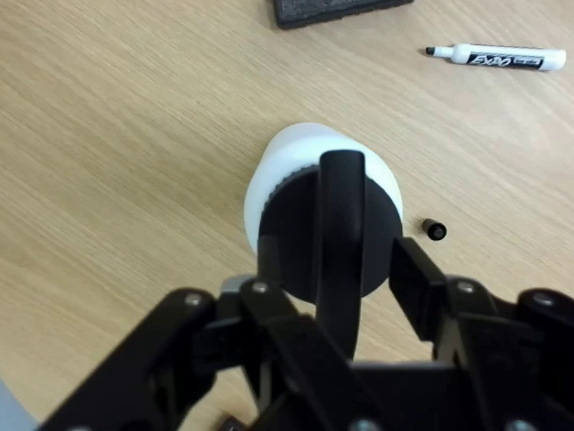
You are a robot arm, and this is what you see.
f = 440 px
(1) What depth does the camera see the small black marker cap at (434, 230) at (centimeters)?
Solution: I'd say 43.3 cm.
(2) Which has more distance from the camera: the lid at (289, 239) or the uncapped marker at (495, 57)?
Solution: I think the uncapped marker.
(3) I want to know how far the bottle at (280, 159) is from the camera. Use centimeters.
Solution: Somewhere near 24.2 cm.
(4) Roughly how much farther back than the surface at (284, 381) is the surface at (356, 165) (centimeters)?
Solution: About 8.4 cm.
